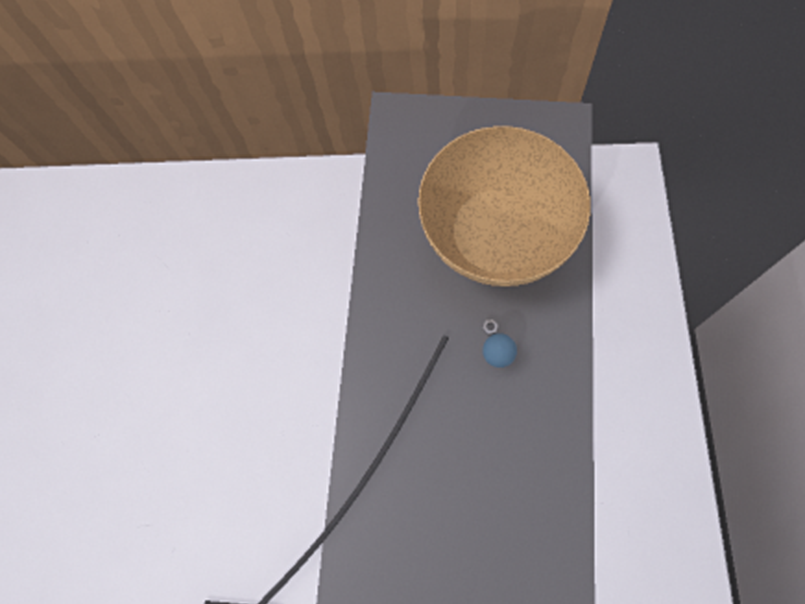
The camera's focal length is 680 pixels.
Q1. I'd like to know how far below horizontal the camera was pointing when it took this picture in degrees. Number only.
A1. 71

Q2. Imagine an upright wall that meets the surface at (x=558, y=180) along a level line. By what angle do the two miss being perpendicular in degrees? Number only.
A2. 64

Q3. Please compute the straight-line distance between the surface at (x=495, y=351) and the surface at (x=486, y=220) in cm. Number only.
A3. 14.7

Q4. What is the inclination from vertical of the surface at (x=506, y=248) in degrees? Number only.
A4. 90

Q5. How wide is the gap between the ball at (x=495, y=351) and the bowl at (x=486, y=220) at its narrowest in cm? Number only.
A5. 4.5

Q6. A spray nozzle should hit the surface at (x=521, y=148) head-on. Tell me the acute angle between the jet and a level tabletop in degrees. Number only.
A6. 20

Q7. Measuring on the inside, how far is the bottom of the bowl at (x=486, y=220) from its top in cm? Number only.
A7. 6.4

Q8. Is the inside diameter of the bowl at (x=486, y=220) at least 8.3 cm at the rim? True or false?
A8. True.

